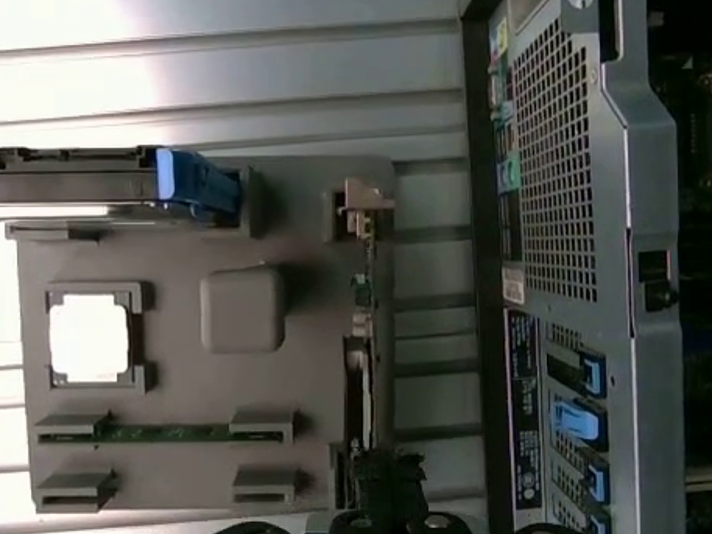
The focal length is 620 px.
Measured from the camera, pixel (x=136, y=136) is 35.9 centimetres away.
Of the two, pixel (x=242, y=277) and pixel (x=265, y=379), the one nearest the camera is pixel (x=242, y=277).
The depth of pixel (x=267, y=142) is 36.0 centimetres.
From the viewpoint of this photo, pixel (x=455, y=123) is 36.0 centimetres away.
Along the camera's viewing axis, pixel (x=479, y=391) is 36.7 centimetres out.
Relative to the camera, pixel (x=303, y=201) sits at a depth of 35.7 centimetres.
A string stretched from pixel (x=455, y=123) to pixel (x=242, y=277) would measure 19.4 centimetres.
